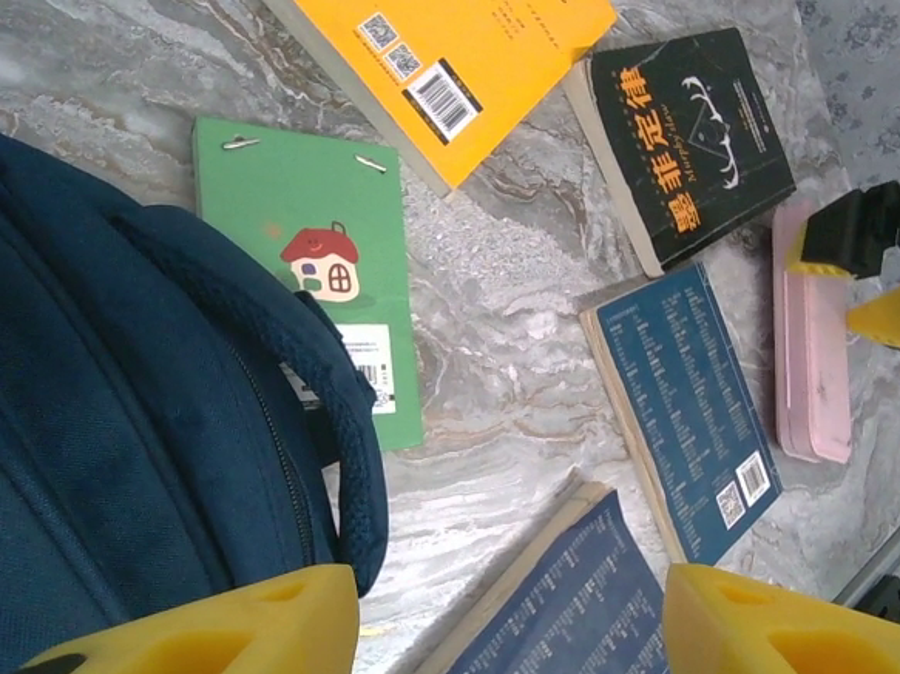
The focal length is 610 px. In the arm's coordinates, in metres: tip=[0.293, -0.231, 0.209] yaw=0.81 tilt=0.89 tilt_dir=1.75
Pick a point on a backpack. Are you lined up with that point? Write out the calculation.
Backpack: at (162, 451)
Going straight down, the gripper lands at: (282, 551)
Offset right in the picture ≈ -0.035 m
Offset up in the picture ≈ 0.028 m
Picture right, in the arm's axes = (cos(yaw), sin(yaw)) = (cos(0.81), sin(0.81)) = (0.689, 0.724)
Picture up, in the arm's axes = (-sin(yaw), cos(yaw)) = (-0.724, 0.689)
Move = offset right × picture right + offset up × picture up = -0.035 × (0.689, 0.724) + 0.028 × (-0.724, 0.689) = (-0.044, -0.006) m
Target = tip + move = (0.293, -0.231) + (-0.044, -0.006) = (0.249, -0.237) m
Distance to move = √((-0.044)² + (-0.006)²) = 0.044 m
Lined up (within 0.02 m)? 0.044 ≥ 0.02, so no
